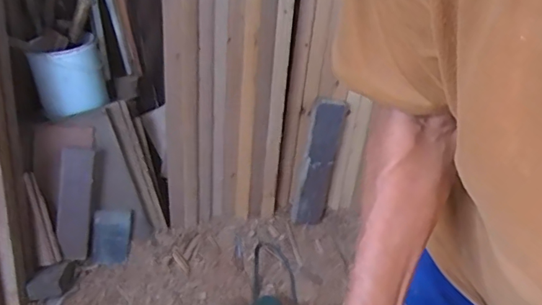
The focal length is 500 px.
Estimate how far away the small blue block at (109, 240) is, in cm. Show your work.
Edge pixels: (111, 209), (111, 264)
Physical size: about 13.7 cm
Apparent size = 264 - 209 = 55 px
Distance = focal length * physical size / apparent size = 500 * 13.7 / 55 = 124.5 cm
